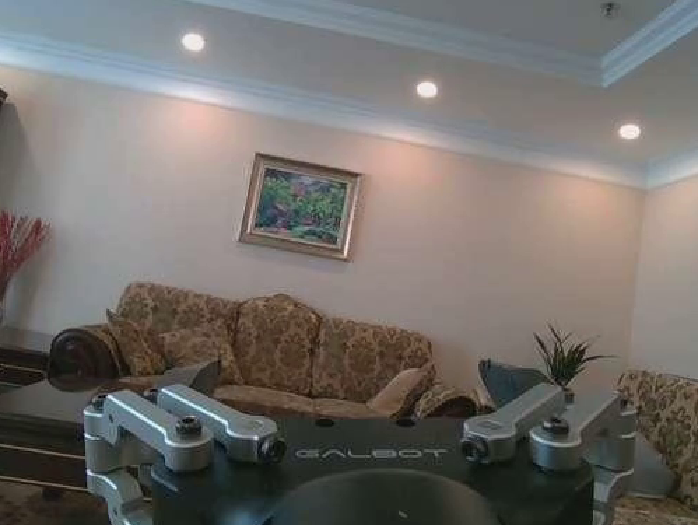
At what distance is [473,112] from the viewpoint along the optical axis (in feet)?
12.62

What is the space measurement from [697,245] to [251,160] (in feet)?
10.03

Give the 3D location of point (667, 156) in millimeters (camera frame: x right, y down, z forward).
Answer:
(2335, -782, 4067)

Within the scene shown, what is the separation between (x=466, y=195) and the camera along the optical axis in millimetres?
4065

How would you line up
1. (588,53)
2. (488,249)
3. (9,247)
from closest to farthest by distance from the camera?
(588,53) → (9,247) → (488,249)

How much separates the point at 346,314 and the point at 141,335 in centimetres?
140.1

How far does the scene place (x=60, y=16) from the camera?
3.32m

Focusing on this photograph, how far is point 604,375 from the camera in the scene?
4.08 metres

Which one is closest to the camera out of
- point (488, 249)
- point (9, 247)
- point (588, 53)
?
point (588, 53)

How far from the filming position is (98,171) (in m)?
3.71

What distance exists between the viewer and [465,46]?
305.1cm

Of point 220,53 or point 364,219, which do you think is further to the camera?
point 364,219

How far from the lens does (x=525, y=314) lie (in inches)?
159.31

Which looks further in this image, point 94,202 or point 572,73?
point 94,202

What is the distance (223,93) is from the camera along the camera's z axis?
3.87 meters

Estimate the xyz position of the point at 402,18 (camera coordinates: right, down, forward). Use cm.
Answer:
(29.4, -135.3, 300.4)

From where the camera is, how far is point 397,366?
353.2 centimetres

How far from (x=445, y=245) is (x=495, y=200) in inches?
20.41

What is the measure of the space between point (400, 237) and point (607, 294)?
1.62m

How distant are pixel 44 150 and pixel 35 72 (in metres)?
0.58

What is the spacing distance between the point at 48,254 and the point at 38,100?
109.6 cm

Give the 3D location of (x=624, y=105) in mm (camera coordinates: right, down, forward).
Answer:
(1692, -965, 3391)

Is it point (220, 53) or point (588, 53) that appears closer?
point (588, 53)
